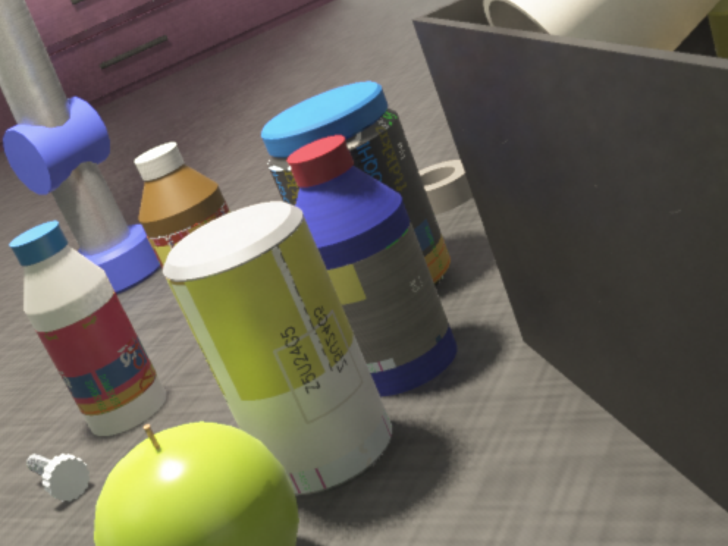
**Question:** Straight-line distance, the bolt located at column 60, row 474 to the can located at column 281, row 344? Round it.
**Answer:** about 18 cm

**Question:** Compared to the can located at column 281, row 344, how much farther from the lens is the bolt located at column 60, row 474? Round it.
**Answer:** about 10 cm

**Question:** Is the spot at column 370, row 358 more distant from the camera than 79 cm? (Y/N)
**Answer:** N

